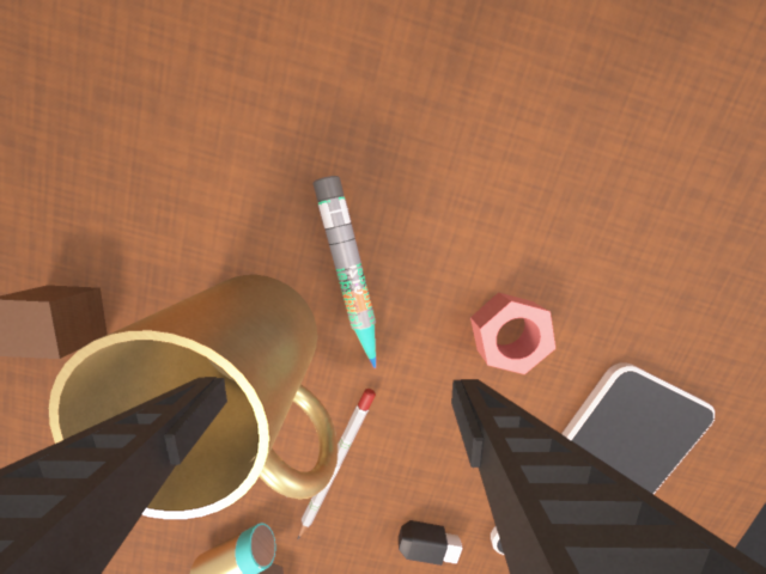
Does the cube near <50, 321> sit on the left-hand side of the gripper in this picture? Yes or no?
Yes
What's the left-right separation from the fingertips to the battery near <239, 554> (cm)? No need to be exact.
8 centimetres to the left
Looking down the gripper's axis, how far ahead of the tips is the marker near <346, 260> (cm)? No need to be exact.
9 centimetres
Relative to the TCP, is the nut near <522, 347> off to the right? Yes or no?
Yes
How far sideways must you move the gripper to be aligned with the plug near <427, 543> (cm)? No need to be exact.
4 centimetres to the right
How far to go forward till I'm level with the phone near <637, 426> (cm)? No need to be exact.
10 centimetres
